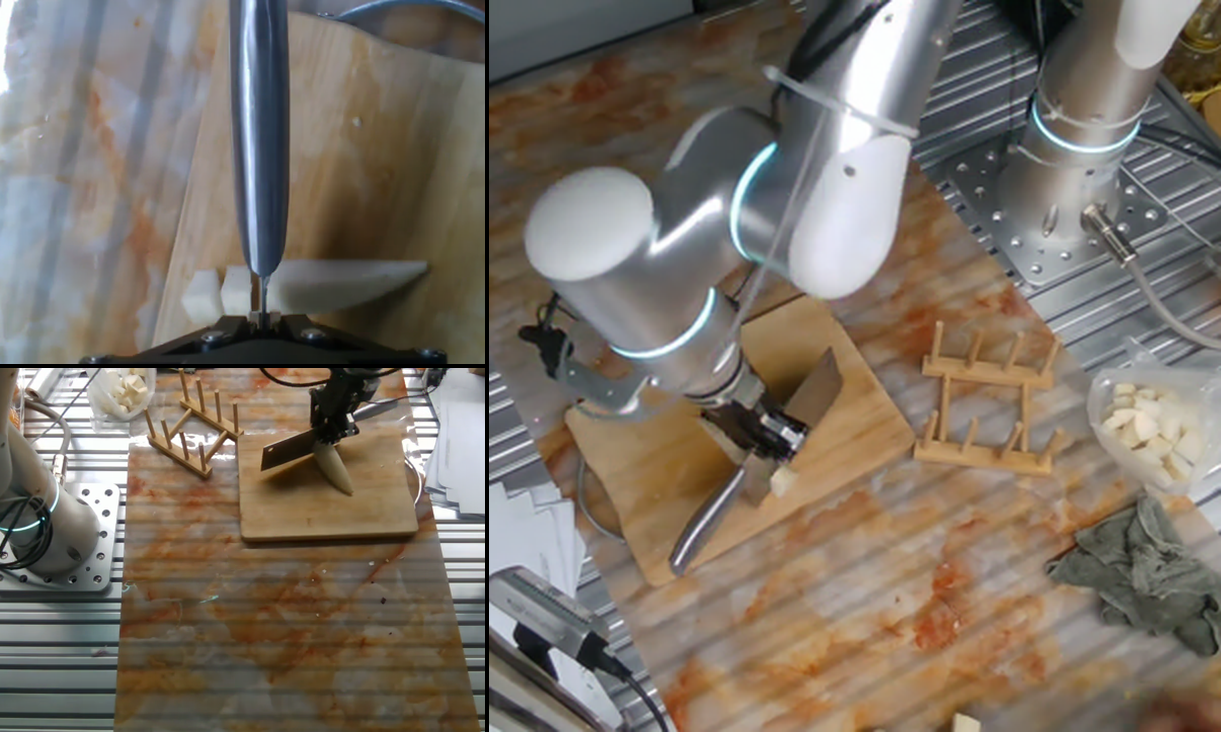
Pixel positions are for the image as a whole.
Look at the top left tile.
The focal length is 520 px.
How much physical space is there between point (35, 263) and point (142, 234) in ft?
0.26

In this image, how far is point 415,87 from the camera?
0.939 ft

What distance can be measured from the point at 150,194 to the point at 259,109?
20.4 centimetres

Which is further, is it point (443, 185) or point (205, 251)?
point (205, 251)

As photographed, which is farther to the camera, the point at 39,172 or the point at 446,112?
the point at 39,172

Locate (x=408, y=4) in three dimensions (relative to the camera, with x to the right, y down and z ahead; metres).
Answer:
(0.094, -0.101, 0.289)

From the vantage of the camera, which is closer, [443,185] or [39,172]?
[443,185]

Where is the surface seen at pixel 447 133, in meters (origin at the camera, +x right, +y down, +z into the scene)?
(0.117, -0.028, 0.290)

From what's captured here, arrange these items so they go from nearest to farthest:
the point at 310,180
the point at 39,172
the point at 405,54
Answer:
the point at 405,54 < the point at 310,180 < the point at 39,172

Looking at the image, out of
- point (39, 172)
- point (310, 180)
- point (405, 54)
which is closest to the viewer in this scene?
point (405, 54)

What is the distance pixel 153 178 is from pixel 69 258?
0.08m

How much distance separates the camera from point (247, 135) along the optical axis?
14.9 cm

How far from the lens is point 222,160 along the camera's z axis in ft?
1.02

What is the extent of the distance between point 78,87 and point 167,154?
0.223ft

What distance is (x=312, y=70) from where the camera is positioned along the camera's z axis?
0.954 ft

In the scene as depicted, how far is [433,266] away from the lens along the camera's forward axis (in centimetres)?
30.8

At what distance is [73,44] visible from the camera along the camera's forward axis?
32.1 cm

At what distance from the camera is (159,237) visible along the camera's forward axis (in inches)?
13.50

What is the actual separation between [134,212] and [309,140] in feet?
0.41

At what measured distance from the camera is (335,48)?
286mm

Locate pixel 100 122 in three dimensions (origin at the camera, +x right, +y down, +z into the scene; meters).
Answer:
(-0.089, -0.037, 0.331)

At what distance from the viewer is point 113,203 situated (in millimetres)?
342

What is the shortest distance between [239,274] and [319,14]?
0.524 ft
